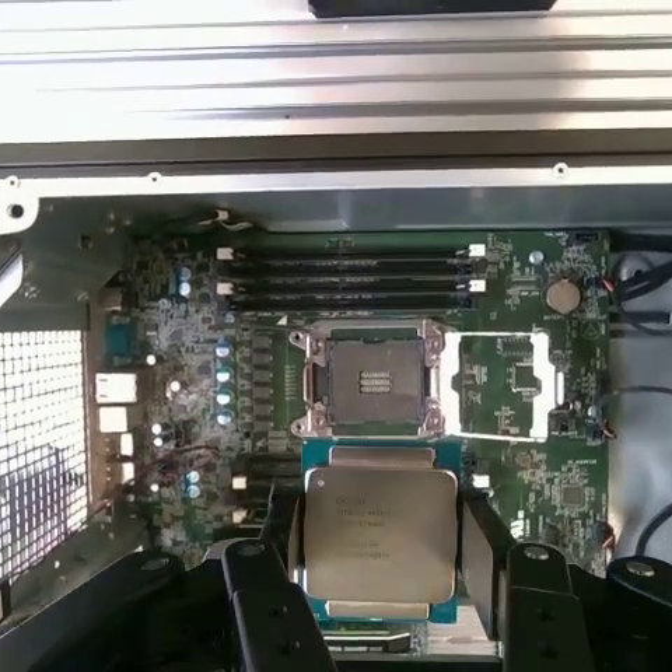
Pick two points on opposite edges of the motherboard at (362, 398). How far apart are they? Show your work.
Real size: about 27.6 cm
Edges: (149, 395), (598, 402)
Apparent size = sqrt((598 - 149)^2 + (402 - 395)^2) = 449 px
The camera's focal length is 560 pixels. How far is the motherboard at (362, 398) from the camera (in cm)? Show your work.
Depth = focal length * real size / apparent size = 560 * 27.6 / 449 = 34.4 cm
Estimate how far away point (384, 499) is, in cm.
15.6
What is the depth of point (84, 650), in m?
0.083
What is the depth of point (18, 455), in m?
0.245
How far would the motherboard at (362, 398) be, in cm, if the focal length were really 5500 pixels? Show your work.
Depth = focal length * real size / apparent size = 5500 * 27.6 / 449 = 338.1 cm
